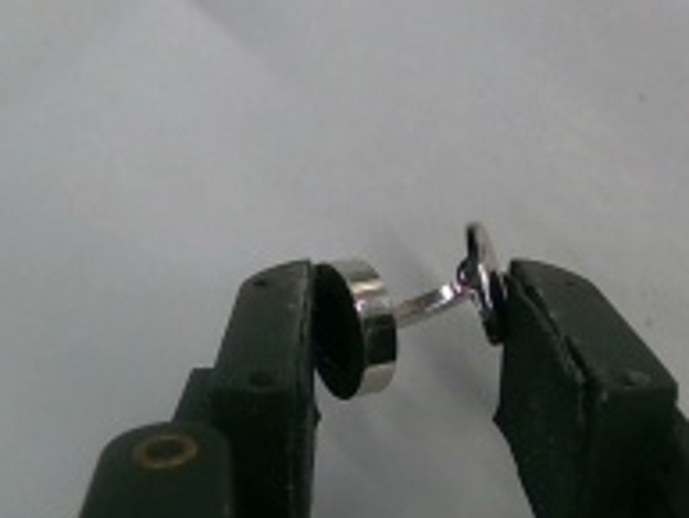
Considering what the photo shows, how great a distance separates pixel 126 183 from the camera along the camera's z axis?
0.452ft

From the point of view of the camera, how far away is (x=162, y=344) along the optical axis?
0.132m

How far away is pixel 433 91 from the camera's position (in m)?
0.134

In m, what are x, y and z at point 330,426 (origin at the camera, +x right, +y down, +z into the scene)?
(-0.002, 0.027, 0.125)

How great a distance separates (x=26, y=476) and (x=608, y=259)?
4.08 inches

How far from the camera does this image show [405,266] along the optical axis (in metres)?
0.129

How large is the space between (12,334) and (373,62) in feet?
0.256

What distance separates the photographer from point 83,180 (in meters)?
0.139

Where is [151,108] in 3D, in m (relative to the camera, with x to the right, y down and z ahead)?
(-0.034, -0.026, 0.140)

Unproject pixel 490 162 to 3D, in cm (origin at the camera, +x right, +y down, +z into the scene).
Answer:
(2.5, -1.6, 13.1)

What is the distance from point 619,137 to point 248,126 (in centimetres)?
6.3

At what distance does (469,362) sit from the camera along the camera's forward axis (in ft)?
0.408

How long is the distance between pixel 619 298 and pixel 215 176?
0.071 m

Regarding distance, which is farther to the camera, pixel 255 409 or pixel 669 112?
pixel 669 112

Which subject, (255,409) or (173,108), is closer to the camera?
(255,409)

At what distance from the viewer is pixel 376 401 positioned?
12.5 cm

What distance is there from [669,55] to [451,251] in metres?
0.049

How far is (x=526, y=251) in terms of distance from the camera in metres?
0.127

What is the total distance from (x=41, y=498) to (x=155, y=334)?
0.033 m

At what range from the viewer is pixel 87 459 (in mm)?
130
